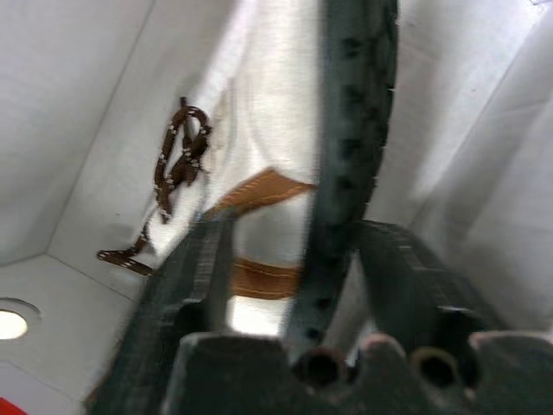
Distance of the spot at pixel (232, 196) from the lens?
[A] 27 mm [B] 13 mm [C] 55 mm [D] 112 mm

D

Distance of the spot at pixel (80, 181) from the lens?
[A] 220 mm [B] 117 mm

A

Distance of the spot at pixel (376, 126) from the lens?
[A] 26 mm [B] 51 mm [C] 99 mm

C

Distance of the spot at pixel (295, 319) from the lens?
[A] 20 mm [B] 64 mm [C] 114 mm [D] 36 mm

C

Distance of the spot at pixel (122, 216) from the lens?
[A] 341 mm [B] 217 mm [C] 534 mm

B

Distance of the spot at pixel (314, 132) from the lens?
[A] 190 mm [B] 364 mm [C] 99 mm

C

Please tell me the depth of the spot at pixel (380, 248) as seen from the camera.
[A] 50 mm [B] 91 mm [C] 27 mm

B

